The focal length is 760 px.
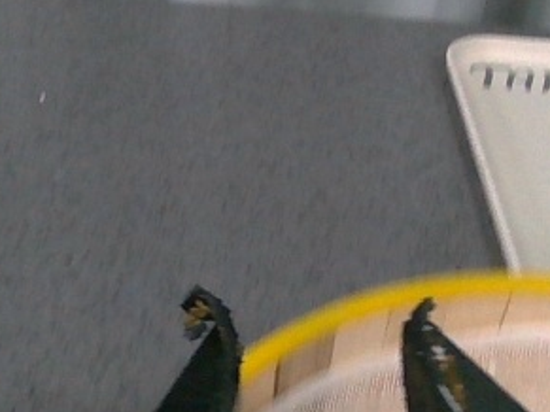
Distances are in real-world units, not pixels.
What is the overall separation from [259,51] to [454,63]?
12.9 centimetres

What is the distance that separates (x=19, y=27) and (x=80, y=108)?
0.14 meters

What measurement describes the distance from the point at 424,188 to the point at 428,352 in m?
0.29

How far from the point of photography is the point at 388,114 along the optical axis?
440mm

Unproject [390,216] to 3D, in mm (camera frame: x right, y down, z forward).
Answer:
(52, 5, 349)

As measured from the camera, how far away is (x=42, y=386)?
254 mm

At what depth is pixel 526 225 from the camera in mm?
347

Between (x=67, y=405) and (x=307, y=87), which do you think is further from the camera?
(x=307, y=87)

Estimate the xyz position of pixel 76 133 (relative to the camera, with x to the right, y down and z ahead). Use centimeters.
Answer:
(-10.7, -3.9, 40.3)

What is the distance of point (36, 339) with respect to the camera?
271 millimetres

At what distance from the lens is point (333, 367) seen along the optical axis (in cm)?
20.6

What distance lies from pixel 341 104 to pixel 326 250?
0.15 metres

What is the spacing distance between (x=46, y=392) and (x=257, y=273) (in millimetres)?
98

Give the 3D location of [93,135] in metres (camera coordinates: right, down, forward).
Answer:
(-0.098, -0.038, 0.402)

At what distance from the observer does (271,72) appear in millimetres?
484

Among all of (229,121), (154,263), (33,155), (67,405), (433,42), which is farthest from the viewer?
(433,42)

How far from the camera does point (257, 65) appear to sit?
1.614ft

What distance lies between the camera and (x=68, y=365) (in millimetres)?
262

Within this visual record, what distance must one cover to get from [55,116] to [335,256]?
0.627 ft

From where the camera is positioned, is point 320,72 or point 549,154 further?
point 320,72

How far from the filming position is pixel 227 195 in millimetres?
358

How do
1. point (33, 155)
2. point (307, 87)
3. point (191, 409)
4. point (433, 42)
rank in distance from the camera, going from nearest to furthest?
point (191, 409) < point (33, 155) < point (307, 87) < point (433, 42)

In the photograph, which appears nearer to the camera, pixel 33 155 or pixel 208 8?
pixel 33 155
